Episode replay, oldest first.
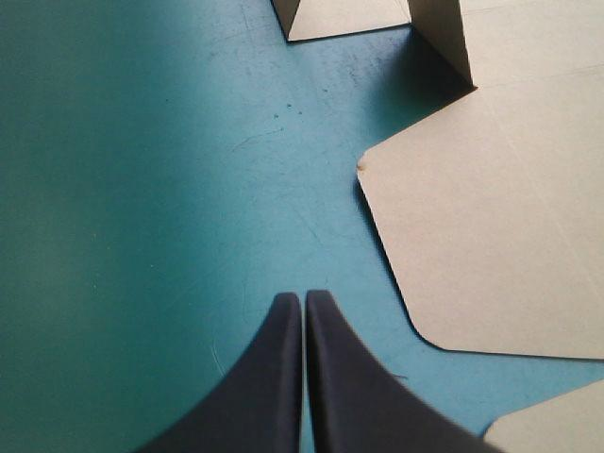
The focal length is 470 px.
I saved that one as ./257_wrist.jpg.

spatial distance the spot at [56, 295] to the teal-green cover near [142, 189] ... 7.7 cm
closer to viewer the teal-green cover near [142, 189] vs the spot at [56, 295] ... The spot at [56, 295]
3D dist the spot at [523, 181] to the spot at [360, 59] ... 15.1 cm
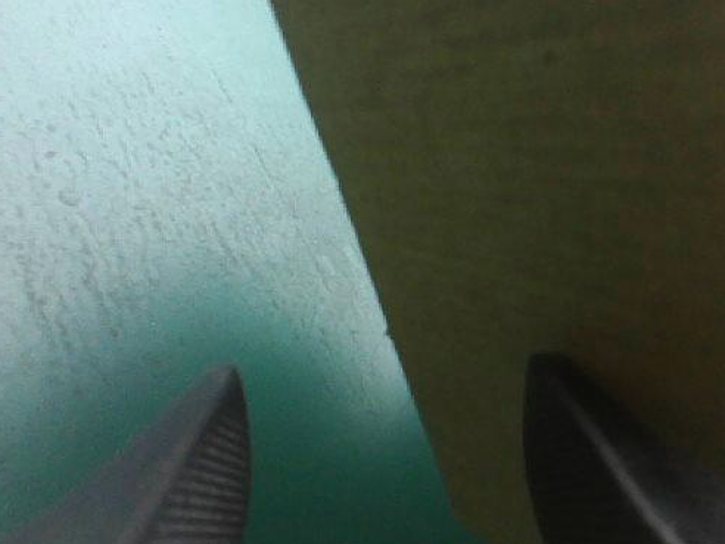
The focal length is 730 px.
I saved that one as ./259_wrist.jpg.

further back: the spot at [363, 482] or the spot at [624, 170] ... The spot at [363, 482]
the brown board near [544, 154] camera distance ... 10.0 cm
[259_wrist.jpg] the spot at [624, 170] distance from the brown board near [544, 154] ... 1.3 cm
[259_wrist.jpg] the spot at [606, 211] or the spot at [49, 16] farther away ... The spot at [49, 16]
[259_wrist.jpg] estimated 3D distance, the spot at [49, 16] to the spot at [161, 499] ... 39.4 cm
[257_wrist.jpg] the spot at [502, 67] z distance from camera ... 36.3 cm
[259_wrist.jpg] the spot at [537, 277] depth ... 11.5 cm
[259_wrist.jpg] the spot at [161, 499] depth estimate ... 8.2 cm
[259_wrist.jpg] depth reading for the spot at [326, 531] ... 35.0 cm
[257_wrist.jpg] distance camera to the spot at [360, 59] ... 36.5 cm
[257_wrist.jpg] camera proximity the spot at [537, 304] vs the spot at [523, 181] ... The spot at [537, 304]
